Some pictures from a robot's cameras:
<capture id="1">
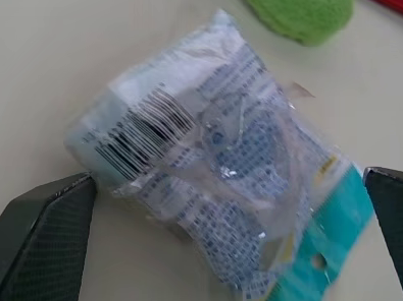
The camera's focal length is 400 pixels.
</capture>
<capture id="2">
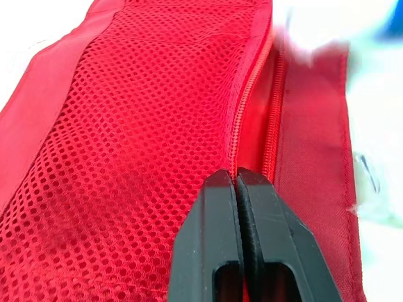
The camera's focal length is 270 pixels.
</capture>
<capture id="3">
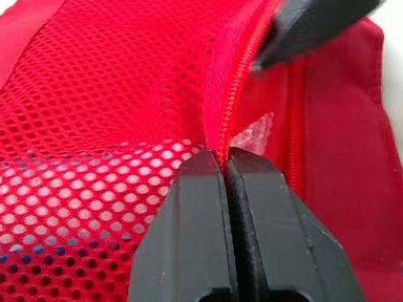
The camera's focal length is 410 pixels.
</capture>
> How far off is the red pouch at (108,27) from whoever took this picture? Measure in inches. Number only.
6.2
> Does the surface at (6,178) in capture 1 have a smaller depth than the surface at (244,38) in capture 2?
yep
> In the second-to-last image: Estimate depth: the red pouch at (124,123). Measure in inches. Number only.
5.2
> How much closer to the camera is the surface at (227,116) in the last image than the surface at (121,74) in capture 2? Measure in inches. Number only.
2.0
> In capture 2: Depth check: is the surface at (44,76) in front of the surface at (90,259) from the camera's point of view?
nope
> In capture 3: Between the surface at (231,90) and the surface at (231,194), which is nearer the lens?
surface at (231,194)
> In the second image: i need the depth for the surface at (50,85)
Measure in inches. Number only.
6.1
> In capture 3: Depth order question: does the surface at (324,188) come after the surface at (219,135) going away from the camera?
yep
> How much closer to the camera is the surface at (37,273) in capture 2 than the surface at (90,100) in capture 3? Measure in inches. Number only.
1.3
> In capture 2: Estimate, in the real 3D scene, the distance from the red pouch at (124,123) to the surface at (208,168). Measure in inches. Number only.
1.9
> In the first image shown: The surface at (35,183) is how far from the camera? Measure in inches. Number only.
3.7
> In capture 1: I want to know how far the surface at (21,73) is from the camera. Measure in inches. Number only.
3.9
